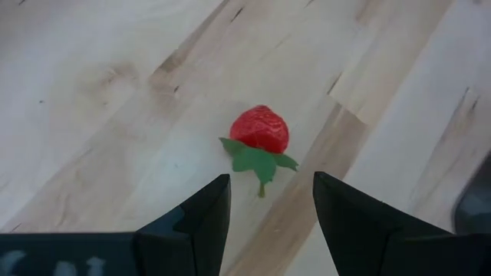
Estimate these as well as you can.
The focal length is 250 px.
> Check whether the red toy strawberry near x=261, y=129 sits less than 1 centimetre away from the jaw tips. Format: JSON
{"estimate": false}
